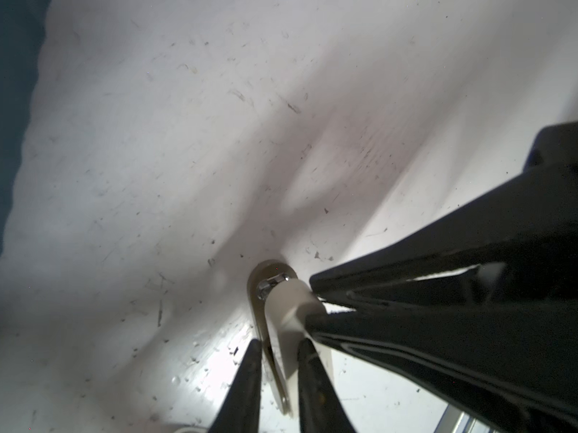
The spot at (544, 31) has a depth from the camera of 23.2 cm.
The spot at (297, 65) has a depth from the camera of 13.6 cm.
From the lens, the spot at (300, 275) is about 14.1 cm away.
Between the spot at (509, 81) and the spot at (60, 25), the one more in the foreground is the spot at (60, 25).
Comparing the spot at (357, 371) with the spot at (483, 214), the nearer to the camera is the spot at (483, 214).
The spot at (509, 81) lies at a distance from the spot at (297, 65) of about 20.1 cm.
